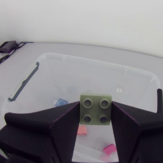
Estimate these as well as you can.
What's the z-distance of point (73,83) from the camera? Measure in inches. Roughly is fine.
11 in
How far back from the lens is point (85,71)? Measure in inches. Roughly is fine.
9 in
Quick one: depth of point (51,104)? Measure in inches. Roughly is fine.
14 in
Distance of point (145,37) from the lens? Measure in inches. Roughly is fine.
16 in
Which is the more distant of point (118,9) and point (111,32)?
Point (111,32)
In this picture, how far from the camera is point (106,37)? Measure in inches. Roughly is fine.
20 in
